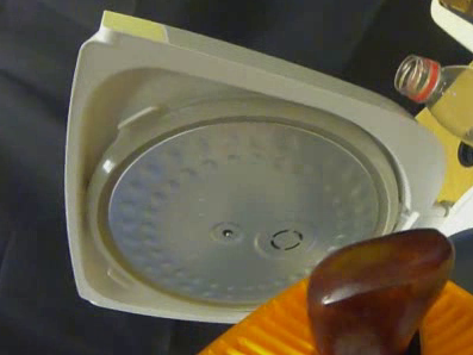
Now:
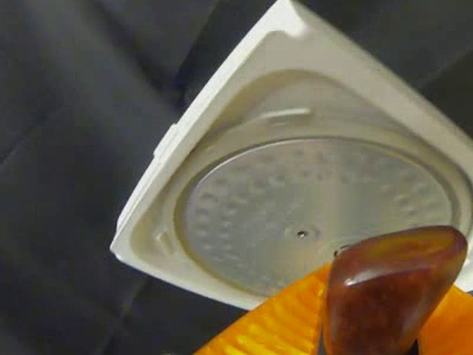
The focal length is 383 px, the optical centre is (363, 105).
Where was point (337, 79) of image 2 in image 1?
[169, 64]
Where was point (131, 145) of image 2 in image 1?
hidden
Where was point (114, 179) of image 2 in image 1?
hidden
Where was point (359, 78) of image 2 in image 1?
[187, 56]
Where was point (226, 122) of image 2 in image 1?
[101, 138]
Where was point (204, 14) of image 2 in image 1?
hidden
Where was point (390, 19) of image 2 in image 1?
[287, 4]
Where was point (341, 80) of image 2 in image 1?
[173, 64]
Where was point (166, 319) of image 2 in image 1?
out of view
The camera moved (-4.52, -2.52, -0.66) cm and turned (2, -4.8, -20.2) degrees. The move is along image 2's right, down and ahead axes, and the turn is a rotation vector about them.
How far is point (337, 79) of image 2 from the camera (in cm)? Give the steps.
In image 1: (169, 64)
Lens distortion: too large to triangulate
Depth ≈ 15.2 cm
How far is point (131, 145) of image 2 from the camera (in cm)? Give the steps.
In image 1: hidden, so can't triangulate
Depth ≈ 71.2 cm
